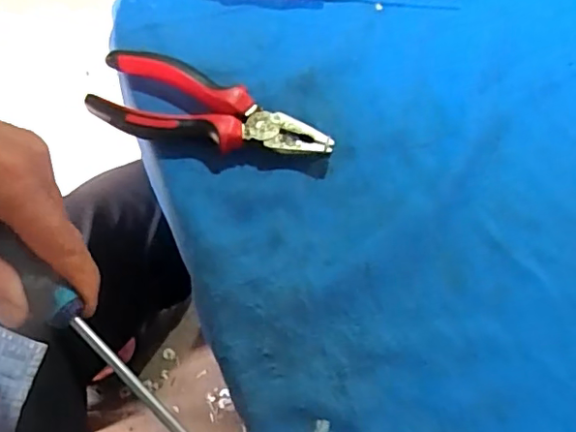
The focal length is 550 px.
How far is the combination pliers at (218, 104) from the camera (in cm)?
36.0
